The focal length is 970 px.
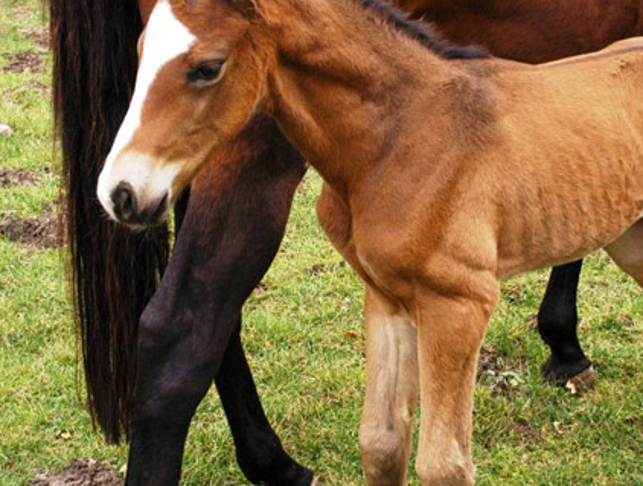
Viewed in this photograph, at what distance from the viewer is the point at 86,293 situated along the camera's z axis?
3029mm

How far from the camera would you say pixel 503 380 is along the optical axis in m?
3.76

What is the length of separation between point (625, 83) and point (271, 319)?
87.5 inches

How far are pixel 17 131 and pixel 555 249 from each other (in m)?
4.81

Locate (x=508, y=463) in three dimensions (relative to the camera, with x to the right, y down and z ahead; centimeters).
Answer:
(63, 74, 326)

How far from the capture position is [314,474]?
329cm

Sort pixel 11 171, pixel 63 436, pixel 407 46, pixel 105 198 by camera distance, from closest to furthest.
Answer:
1. pixel 105 198
2. pixel 407 46
3. pixel 63 436
4. pixel 11 171

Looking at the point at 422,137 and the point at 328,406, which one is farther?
the point at 328,406

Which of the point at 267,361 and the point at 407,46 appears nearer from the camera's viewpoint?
the point at 407,46

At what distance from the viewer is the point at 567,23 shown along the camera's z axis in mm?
3061

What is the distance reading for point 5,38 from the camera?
8.76 m

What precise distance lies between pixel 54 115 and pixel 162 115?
3.79 ft

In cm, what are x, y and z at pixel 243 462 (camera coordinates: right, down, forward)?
(-25, 71, 316)

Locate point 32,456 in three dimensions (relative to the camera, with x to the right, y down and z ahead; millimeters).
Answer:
(-1003, 741, 3449)

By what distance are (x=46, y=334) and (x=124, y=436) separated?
108 cm

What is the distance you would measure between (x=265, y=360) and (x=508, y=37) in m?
1.70

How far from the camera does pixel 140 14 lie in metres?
2.79

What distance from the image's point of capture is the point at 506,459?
3.29 m

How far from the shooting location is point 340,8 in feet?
7.09

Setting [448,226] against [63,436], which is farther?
[63,436]

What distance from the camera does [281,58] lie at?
6.84 ft

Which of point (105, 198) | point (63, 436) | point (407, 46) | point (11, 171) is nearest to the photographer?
point (105, 198)

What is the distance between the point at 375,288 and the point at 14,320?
2.37 m
